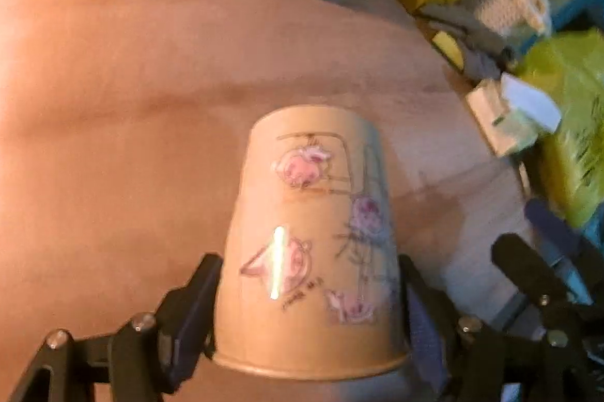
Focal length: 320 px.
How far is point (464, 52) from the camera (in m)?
0.353
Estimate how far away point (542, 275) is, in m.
0.109
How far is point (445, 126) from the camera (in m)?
0.316
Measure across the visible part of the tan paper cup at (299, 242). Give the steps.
Real span ≈ 5.4 cm
Endpoints: (227, 240), (394, 245)
Span in pixels = √((394 − 227)² + (245 − 240)²) = 167 px
